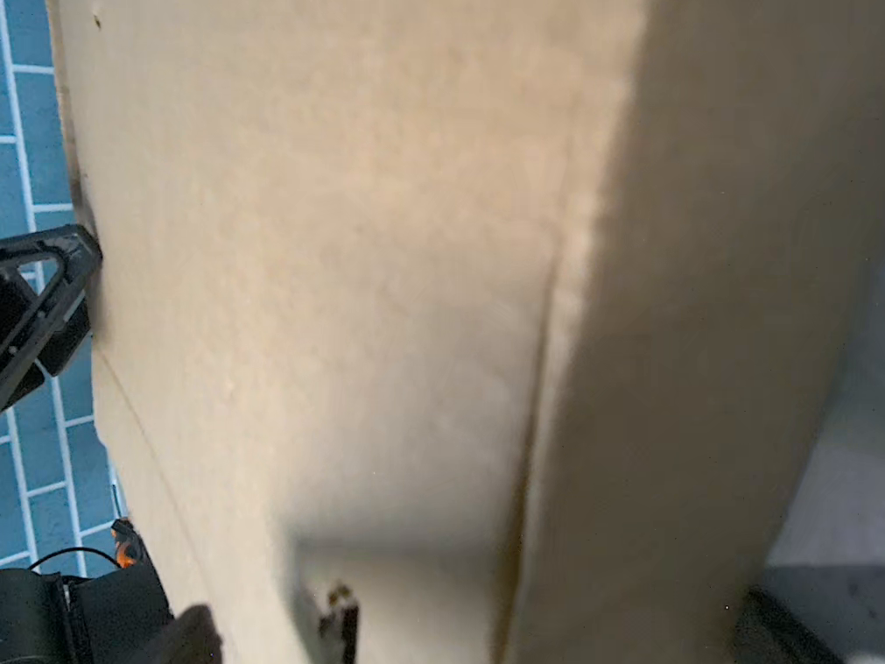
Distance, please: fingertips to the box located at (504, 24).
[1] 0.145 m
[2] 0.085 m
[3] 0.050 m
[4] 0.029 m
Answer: 2
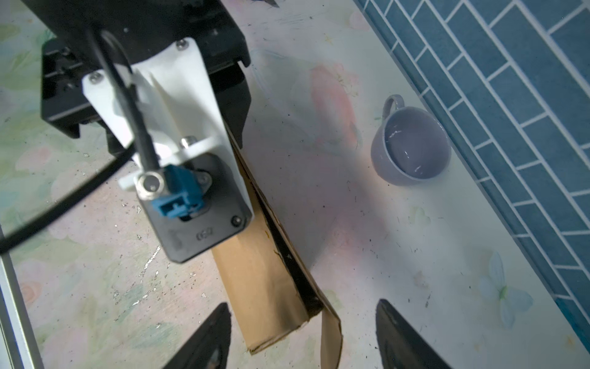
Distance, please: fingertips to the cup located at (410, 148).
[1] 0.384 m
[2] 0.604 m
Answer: 1
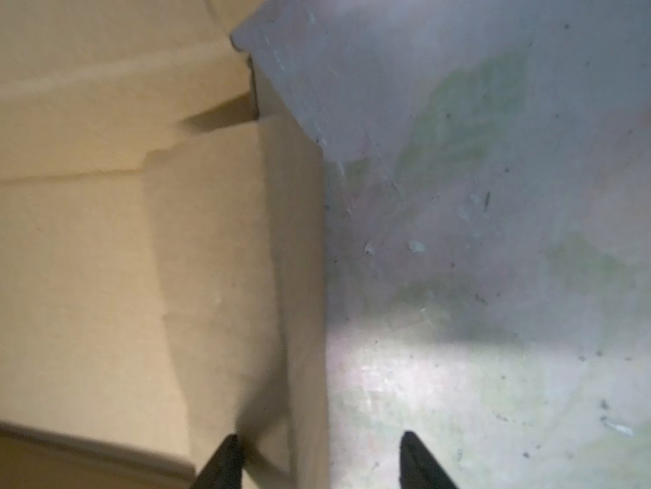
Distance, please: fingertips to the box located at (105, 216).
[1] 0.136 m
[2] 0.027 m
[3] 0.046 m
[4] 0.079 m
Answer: 1
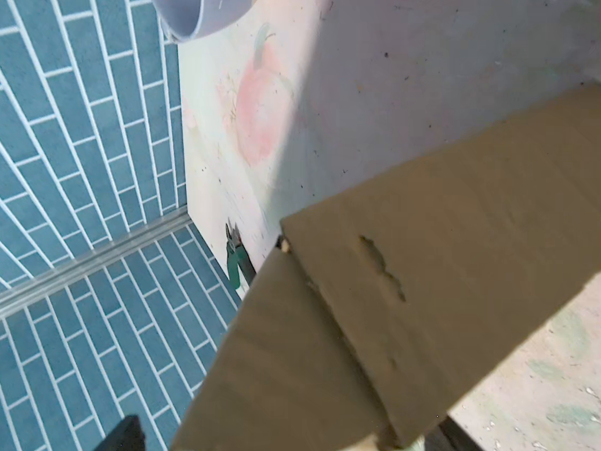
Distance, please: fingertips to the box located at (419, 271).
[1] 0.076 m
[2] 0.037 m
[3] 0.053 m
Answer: 3
